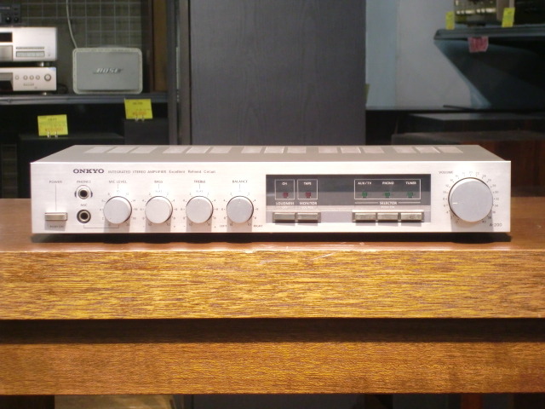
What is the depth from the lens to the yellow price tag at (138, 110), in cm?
563.0
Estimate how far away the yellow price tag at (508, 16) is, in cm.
570.0
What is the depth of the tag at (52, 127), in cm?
556.0
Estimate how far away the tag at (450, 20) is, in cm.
625.0
